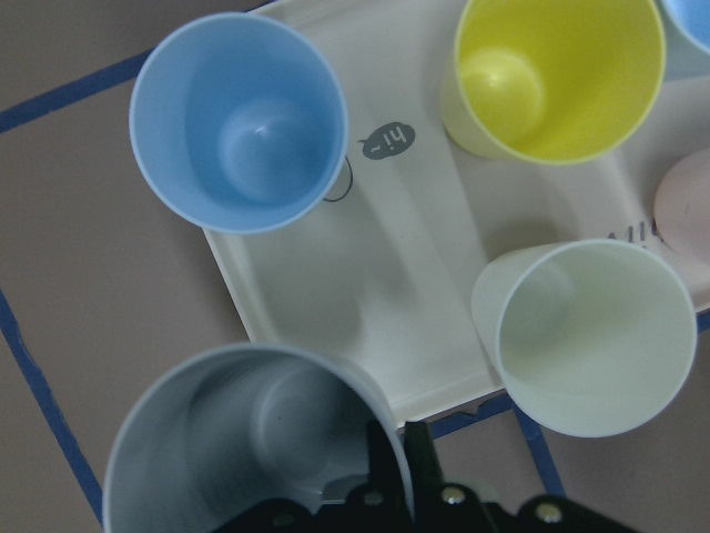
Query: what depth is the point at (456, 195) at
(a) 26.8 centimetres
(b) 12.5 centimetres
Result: a
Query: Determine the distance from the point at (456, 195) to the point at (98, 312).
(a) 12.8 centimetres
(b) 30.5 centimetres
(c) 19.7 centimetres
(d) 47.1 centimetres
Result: c
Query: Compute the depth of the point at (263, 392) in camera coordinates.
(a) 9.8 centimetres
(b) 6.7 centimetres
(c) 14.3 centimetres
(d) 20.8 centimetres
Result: d
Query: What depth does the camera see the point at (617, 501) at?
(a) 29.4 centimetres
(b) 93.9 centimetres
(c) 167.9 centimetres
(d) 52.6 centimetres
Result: a
